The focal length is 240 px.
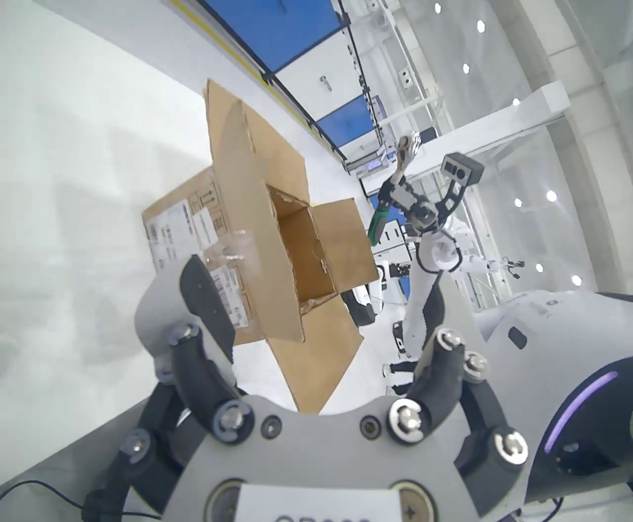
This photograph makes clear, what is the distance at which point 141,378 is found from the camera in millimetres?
291

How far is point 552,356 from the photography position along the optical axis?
1.035 ft

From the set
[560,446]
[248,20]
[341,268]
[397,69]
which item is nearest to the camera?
[560,446]

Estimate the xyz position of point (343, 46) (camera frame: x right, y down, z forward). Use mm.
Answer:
(240, -2535, 2676)

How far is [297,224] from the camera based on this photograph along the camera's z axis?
0.598 meters

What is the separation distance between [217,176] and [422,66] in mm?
8084

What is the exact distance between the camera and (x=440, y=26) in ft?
18.137

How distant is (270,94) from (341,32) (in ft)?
3.406

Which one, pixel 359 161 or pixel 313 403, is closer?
pixel 313 403

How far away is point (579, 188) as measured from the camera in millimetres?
5086

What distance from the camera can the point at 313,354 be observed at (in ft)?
1.225

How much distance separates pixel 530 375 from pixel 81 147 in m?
0.727

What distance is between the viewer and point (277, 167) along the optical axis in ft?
1.569

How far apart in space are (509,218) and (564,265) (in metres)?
1.834

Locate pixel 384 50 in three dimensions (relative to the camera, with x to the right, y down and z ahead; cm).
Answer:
(150.3, -520.1, 557.8)

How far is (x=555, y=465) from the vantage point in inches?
11.32

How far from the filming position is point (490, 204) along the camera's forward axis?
6789 mm

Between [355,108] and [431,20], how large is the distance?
4.365 m

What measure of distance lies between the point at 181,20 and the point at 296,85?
1.694 meters

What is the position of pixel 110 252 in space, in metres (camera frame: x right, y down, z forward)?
(-0.286, -0.012, 0.305)

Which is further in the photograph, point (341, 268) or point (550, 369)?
point (341, 268)

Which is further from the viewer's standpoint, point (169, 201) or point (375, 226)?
point (375, 226)

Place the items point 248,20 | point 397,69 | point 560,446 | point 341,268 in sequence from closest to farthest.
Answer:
point 560,446
point 341,268
point 248,20
point 397,69
